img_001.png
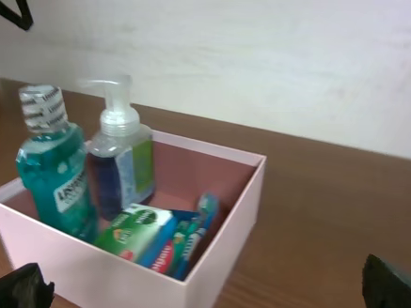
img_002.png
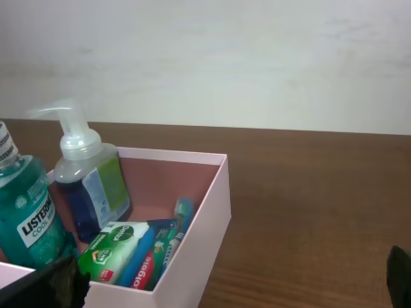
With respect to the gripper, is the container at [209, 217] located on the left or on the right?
Should be left.

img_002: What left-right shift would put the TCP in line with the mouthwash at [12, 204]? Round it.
It comes to 17 cm to the left.

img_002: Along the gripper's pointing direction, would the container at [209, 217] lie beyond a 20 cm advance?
No

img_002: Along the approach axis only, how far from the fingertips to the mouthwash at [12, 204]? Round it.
I'd say 13 cm.

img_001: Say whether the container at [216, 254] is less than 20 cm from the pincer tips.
Yes

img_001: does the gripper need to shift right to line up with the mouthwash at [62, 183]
No

